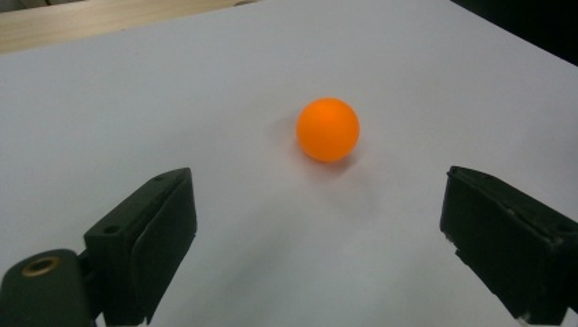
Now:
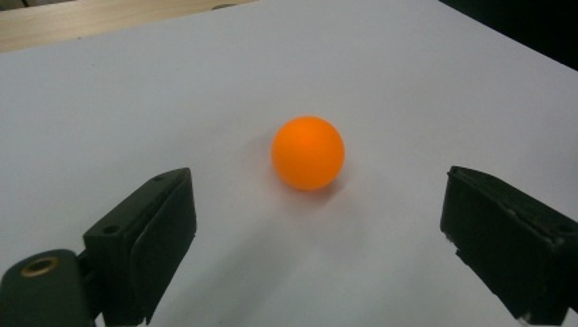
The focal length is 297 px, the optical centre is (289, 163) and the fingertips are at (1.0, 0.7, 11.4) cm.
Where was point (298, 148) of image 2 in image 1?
[320, 124]
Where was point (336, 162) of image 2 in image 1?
[352, 137]
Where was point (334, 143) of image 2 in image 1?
[351, 121]
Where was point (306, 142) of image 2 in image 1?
[326, 120]
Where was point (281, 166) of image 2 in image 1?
[305, 140]
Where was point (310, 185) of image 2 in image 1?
[330, 157]
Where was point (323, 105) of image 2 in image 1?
[339, 92]
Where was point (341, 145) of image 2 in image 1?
[357, 123]
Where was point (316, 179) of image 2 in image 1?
[336, 151]
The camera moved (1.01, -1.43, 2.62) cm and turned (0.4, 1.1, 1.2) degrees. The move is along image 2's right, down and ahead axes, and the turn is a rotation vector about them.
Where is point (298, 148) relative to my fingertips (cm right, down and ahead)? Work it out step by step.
Same point in image 1: (320, 124)
Lens distortion: small
With the camera's turn undone = (320, 124) rotated by (-0.4, -1.1, -1.2) degrees = (313, 126)
Disparity in y = 126 − 148 = -22 px
Pixels from centre = 126 − 163 = -37 px
Depth = (focal length × move down − pixels from centre × move ahead) ÷ disparity = (297 × (-1.43) − (-37) × 2.62) ÷ (-22) = (-424.71 − (-96.94)) ÷ (-22) = -327.77 ÷ (-22) = 14.9 cm
Right of the camera = (x − centre x) × depth ÷ focal length = (298 − 289) × 14.9 ÷ 297 = 0.5 cm
Down from the camera = (y − centre y) × depth ÷ focal length = (148 − 163) × 14.9 ÷ 297 = -0.8 cm
Offset = (right, down, depth) − fingertips = (0.5, -0.8, 14.9) − (1.0, 0.7, 11.4) = (-0.5, -1.5, 3.5) cm
Between the fingers? no
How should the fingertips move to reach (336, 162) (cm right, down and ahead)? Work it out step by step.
Same point in image 1: (352, 137)
Lens distortion: small
With the camera's turn undone = (352, 137) rotated by (-0.4, -1.1, -1.2) degrees = (345, 138)
Disparity in y = 138 − 162 = -24 px
Pixels from centre = 138 − 163 = -25 px
Depth = (focal length × move down − pixels from centre × move ahead) ÷ disparity = (297 × (-1.43) − (-25) × 2.62) ÷ (-24) = (-424.71 − (-65.5)) ÷ (-24) = -359.21 ÷ (-24) = 15.0 cm
Right of the camera = (x − centre x) × depth ÷ focal length = (336 − 289) × 15.0 ÷ 297 = 2.4 cm
Down from the camera = (y − centre y) × depth ÷ focal length = (162 − 163) × 15.0 ÷ 297 = -0.1 cm
Offset = (right, down, depth) − fingertips = (2.4, -0.1, 15.0) − (1.0, 0.7, 11.4) = (1.4, -0.8, 3.6) cm
Between the fingers? no
